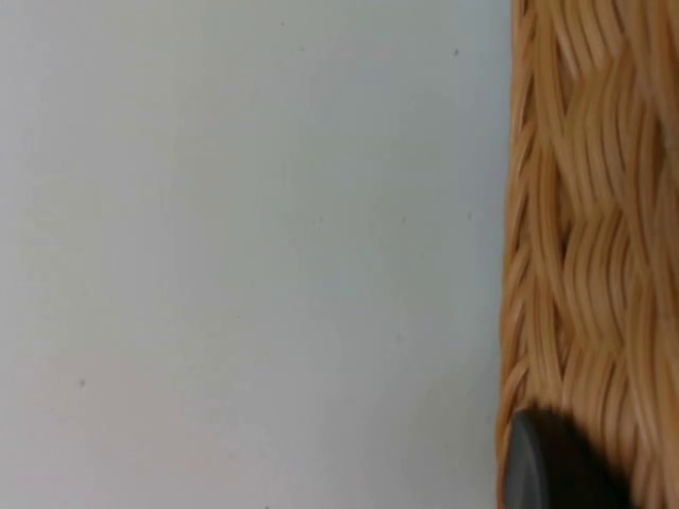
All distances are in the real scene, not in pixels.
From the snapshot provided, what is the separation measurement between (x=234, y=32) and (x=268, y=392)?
4.73 inches

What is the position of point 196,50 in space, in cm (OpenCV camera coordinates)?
(-4.8, -7.0, 21.2)

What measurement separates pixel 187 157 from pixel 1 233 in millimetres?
58

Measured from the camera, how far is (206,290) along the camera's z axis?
0.684ft

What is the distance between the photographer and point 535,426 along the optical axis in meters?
0.11

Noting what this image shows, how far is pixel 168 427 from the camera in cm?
20.0

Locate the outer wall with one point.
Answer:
(590, 255)

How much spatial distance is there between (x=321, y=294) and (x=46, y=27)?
0.12 m

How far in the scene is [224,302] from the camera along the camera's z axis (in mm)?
211

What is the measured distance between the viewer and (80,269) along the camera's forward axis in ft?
0.63

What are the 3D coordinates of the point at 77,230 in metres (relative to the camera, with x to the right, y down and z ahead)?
(-0.078, -0.010, 0.193)

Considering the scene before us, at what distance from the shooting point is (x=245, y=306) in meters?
0.21

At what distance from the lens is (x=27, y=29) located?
19.0 cm

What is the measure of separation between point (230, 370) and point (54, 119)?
9.2 centimetres

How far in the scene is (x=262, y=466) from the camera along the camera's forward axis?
21.2 cm
